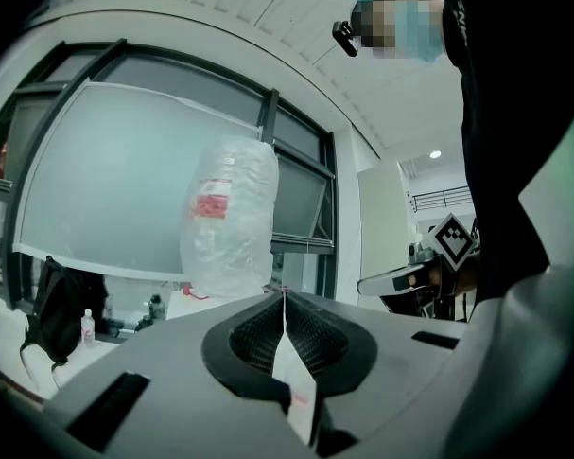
I'm trying to figure out how much farther back pixel (244, 95) is than pixel (169, 306). Any idea? Use a full sentence. Answer: Behind pixel (169, 306), at a greater camera distance, sits pixel (244, 95), by 828 millimetres.
Estimate the camera's range to pixel (223, 163). Use a full sentence. Answer: Measured from the camera, pixel (223, 163) is 336 millimetres away.
Are the camera and pixel (300, 229) separated by more than 3000 millimetres? (Y/N) Answer: N.
From this vantage point, how far off is pixel (210, 292)? Use a full sentence. Answer: The estimated depth of pixel (210, 292) from the camera is 328 millimetres.
Which has more distance from the camera: pixel (389, 173) or pixel (188, 244)? Use a full sentence. Answer: Of pixel (188, 244) and pixel (389, 173), the one farther from the camera is pixel (389, 173).
What is the direct line distance between pixel (223, 163) and pixel (244, 95)? Use a full sentence. Answer: Going straight from pixel (223, 163) to pixel (244, 95) covers 1514 millimetres.
Report the point-to-point distance between pixel (210, 292) and pixel (300, 229). Use a full sentence. Answer: The estimated distance from pixel (300, 229) to pixel (210, 292) is 1290 millimetres.
